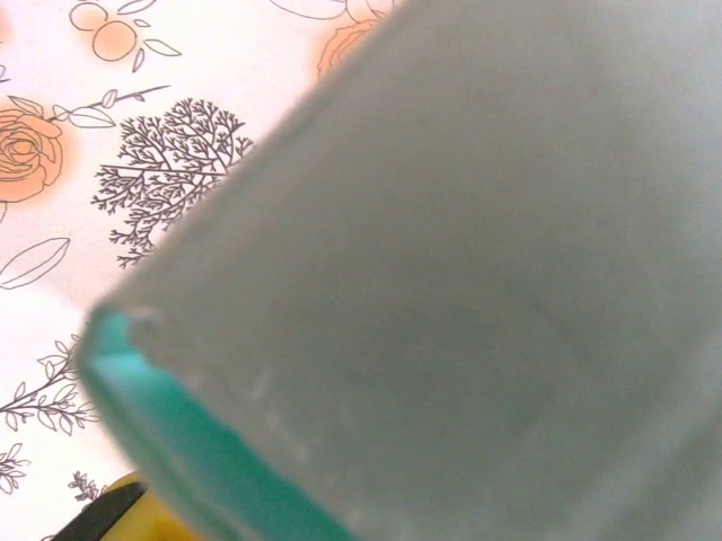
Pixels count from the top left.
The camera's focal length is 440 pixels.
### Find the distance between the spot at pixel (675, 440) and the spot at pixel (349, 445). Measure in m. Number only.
0.097

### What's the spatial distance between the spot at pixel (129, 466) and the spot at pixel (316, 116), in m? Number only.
0.105

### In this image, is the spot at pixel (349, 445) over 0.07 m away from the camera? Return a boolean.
True

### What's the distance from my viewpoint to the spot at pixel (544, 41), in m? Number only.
0.123

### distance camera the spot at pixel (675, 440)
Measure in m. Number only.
0.128

